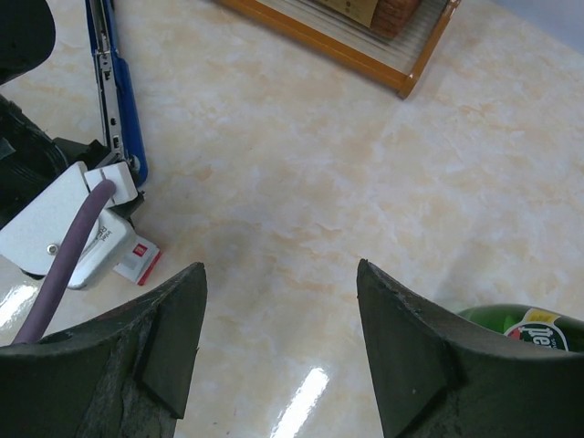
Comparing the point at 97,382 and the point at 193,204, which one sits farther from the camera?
the point at 193,204

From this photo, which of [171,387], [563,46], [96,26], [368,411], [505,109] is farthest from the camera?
[563,46]

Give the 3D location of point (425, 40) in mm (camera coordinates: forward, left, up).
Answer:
(441, -167, 226)

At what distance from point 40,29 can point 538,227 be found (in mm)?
448

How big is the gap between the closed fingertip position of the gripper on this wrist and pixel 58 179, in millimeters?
120

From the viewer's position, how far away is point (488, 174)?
39.4 centimetres

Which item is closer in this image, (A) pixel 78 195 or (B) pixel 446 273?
(A) pixel 78 195

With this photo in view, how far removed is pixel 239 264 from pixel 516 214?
0.982ft

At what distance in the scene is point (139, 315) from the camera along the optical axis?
0.289 ft

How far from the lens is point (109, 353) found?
0.066 meters

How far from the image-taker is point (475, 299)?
351 mm

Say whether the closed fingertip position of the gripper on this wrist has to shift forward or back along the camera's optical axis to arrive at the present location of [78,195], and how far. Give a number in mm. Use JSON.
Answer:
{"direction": "forward", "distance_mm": 24}

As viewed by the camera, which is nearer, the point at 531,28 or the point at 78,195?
the point at 78,195

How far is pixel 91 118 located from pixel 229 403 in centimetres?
31.5

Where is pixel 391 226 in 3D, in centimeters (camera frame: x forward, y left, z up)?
(36.6, -10.2, -0.5)

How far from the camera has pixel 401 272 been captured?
0.353m

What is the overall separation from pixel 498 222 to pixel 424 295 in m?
0.119

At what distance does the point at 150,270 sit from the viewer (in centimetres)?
32.8

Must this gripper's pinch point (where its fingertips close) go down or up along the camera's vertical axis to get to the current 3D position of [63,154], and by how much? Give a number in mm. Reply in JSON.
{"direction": "up", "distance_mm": 64}

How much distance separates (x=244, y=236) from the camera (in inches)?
13.74

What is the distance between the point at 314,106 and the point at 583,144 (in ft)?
1.057

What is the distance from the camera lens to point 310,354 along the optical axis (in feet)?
1.060

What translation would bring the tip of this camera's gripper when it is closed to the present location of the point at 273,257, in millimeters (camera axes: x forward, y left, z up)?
(197, 14, -14)

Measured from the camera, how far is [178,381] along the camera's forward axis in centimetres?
10.8

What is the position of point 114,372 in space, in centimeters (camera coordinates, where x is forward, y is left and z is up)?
(6.8, 3.4, -2.9)

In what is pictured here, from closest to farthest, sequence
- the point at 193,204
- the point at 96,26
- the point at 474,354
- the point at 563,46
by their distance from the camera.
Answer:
1. the point at 474,354
2. the point at 193,204
3. the point at 96,26
4. the point at 563,46

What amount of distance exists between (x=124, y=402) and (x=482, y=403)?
0.220 feet
